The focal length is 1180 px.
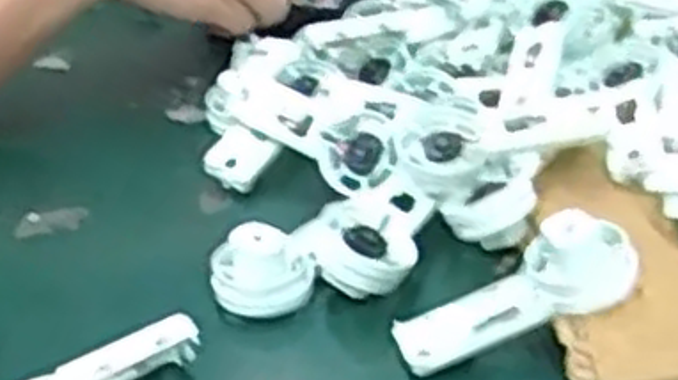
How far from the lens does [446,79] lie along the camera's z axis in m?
0.595

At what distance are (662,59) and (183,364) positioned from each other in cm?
27.5

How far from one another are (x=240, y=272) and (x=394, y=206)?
0.242ft

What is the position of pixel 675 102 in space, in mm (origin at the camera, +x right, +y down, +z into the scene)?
(155, -41, 543)

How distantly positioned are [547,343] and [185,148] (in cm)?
26.3

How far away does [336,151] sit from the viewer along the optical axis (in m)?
0.562

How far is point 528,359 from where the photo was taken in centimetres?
43.3

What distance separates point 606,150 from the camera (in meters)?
0.517

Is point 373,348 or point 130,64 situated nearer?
point 373,348

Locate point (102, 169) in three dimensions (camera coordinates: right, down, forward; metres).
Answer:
(-0.123, -0.011, 0.619)

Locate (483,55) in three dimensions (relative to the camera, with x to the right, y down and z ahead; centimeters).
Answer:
(7.2, -6.7, 59.0)

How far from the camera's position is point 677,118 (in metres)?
0.535

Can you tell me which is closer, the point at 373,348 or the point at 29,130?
the point at 373,348

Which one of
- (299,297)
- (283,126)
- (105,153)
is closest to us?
(299,297)

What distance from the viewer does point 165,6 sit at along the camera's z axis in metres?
0.657

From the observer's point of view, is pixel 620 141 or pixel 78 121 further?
pixel 78 121

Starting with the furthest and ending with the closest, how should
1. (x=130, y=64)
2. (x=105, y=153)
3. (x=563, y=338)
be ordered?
(x=130, y=64) > (x=105, y=153) > (x=563, y=338)

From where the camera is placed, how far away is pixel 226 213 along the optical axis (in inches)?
22.23

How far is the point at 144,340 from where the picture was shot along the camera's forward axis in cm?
43.3

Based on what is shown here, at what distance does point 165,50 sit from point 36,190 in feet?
0.712

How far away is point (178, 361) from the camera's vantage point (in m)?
0.455

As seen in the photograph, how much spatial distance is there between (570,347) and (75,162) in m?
0.317

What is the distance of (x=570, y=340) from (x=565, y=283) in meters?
0.024
